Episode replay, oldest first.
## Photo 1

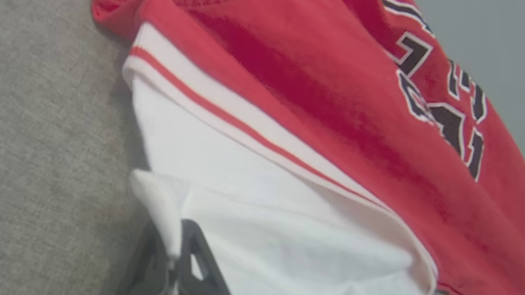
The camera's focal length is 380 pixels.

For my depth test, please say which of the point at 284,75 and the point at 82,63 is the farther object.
point at 284,75
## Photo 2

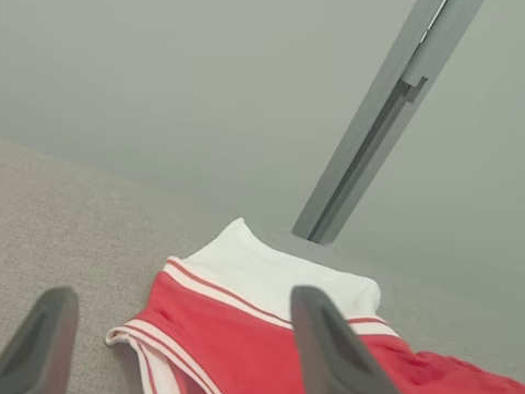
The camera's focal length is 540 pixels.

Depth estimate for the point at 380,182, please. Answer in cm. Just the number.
76
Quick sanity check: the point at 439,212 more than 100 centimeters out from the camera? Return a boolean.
false
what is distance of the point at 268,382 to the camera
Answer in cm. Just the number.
26
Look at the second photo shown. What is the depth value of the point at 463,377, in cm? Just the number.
34
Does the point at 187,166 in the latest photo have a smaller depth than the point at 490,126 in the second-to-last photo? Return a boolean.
false
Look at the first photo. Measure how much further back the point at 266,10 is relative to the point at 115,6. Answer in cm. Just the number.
3
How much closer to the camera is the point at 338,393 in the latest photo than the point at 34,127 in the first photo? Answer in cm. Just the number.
2
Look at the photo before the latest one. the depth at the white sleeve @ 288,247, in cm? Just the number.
13
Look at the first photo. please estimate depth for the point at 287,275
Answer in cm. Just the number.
13
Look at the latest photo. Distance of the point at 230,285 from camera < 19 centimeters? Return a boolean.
false
